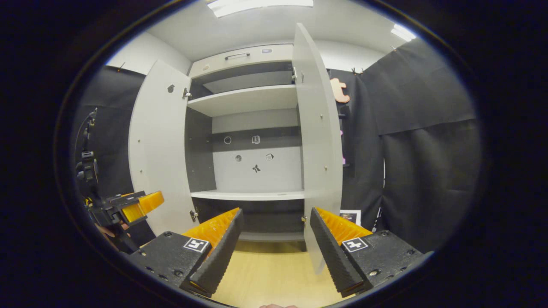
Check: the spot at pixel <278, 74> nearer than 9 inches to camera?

no

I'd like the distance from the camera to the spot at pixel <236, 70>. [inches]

approximately 18.8 inches

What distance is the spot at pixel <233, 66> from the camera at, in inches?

approximately 17.0 inches

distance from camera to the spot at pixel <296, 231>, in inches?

approximately 24.1 inches

